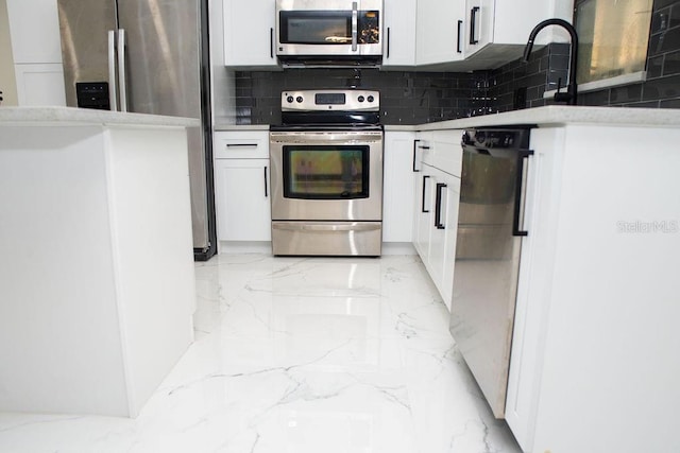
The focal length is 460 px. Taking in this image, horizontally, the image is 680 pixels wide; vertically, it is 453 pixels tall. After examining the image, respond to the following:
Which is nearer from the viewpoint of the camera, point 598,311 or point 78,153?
point 598,311

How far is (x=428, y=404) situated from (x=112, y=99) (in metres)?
2.58

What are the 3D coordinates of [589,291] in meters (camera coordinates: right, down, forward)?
(0.56, 0.14, 1.02)

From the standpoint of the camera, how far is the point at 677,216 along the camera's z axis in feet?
3.28

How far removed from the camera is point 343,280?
2.68 metres

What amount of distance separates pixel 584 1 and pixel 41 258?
8.08 feet

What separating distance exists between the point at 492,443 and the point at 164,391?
104 centimetres

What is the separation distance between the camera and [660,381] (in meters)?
1.06

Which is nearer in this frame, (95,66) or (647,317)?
(647,317)

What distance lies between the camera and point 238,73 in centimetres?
355

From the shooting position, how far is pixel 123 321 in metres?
1.31

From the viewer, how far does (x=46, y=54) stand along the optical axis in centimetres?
299

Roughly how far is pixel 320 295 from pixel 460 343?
0.99m

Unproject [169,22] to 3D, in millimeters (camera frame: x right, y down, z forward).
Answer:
(-1036, -1239, 2768)

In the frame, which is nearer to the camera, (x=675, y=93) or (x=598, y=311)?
(x=598, y=311)

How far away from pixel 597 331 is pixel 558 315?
0.34 ft

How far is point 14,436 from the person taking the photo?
50.4 inches

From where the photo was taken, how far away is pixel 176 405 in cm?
143

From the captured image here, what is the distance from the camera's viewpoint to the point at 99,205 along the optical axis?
1245mm

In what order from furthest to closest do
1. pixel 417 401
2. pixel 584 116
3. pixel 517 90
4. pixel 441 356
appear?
pixel 517 90 > pixel 441 356 > pixel 417 401 > pixel 584 116

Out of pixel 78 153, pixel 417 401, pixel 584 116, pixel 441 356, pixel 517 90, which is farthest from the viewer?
pixel 517 90

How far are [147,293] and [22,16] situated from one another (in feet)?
8.62

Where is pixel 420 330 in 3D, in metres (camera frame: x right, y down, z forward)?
(0.35, 0.45, 1.99)
